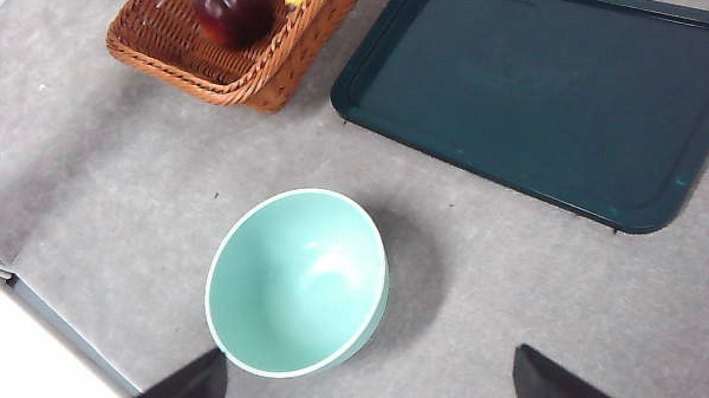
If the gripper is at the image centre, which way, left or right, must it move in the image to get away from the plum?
right
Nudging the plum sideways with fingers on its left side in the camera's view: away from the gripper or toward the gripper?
toward the gripper
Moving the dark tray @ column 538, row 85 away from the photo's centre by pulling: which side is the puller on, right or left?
right
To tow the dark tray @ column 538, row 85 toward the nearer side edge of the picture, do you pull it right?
yes
